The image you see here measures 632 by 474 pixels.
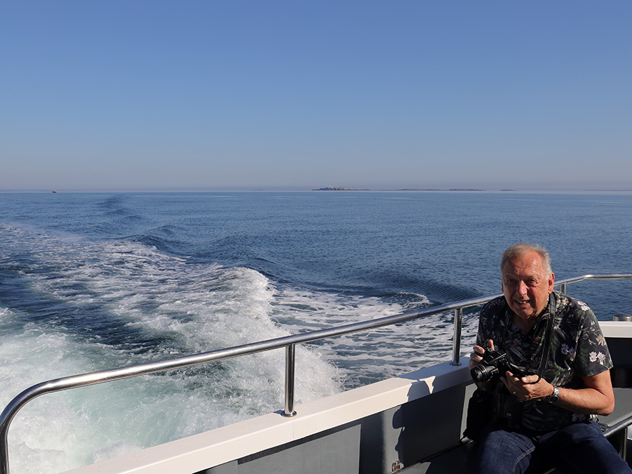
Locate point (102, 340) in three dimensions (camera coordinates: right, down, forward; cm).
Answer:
(-350, 172, 832)

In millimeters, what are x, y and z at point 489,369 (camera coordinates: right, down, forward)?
(801, 611, 2210)

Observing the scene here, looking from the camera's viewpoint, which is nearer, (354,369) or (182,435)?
(182,435)

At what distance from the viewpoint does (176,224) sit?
36.5 m

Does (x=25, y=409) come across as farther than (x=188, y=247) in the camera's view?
No

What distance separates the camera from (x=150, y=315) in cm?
979

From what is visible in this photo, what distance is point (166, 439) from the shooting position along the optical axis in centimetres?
541

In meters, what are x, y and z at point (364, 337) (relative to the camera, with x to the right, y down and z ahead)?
(0.94, 1.91, 9.25)

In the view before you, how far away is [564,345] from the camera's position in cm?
221

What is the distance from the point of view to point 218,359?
2029mm

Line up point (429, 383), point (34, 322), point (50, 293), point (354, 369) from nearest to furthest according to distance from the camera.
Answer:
point (429, 383), point (354, 369), point (34, 322), point (50, 293)

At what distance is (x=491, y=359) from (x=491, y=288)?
44.6 feet

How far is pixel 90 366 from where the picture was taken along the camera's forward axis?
24.0 ft

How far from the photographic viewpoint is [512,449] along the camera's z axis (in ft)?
7.35

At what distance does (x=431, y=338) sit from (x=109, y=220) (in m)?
33.2

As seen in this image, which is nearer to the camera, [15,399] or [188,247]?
[15,399]

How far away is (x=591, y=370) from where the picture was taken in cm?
216

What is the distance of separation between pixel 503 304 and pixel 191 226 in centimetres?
3477

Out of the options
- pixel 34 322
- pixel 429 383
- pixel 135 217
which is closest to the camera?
pixel 429 383

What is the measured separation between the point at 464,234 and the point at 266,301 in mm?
23529

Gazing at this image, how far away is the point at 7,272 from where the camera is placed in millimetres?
14122

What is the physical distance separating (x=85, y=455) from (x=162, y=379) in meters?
1.51

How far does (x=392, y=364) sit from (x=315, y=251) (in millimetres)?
15648
